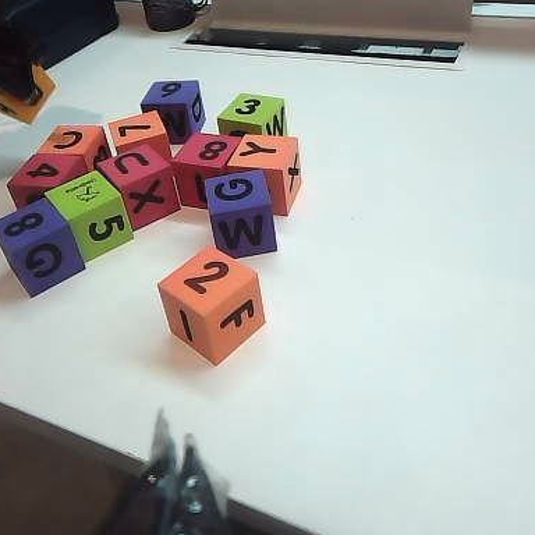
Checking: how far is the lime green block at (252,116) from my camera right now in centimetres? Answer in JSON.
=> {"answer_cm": 60.5}
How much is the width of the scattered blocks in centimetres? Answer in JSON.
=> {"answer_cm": 4.9}
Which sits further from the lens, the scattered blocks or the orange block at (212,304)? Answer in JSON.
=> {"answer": "scattered blocks"}
